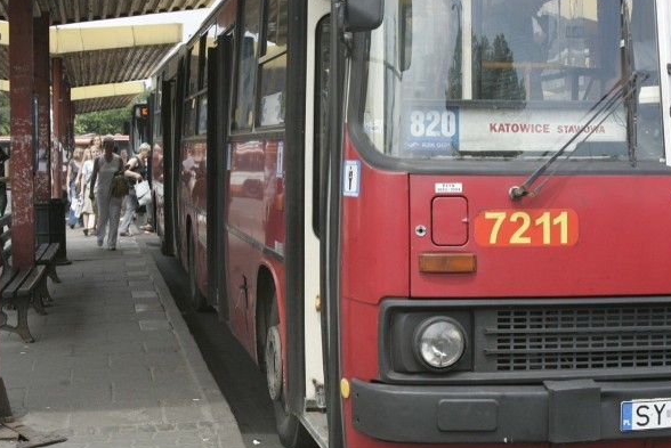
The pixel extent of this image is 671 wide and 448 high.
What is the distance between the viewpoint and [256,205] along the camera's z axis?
6.63 metres

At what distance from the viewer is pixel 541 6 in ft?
13.9

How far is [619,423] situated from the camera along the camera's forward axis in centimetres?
405

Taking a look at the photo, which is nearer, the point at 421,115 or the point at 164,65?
the point at 421,115

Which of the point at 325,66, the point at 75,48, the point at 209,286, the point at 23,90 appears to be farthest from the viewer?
the point at 75,48

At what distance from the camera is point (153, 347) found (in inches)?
351

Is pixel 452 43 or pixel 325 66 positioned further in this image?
pixel 325 66

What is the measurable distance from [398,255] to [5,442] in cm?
336

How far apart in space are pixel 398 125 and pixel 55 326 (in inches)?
266

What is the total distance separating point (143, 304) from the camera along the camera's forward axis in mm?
11243

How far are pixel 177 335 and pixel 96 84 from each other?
22.9m

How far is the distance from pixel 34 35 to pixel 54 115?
277 inches

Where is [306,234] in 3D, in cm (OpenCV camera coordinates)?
(-15, 5, 539)

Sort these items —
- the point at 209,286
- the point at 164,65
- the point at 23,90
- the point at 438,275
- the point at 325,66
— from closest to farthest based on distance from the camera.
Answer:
the point at 438,275 < the point at 325,66 < the point at 209,286 < the point at 23,90 < the point at 164,65

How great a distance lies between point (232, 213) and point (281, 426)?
1896 millimetres

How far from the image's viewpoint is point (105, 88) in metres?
31.4

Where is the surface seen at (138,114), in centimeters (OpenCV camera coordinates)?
(-437, -243, 2310)

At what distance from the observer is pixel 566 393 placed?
3969 mm

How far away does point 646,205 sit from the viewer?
164 inches

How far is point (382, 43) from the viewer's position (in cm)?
415

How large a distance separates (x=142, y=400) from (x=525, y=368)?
376cm

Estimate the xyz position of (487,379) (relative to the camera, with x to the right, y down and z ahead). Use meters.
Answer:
(0.59, 0.60, 4.02)
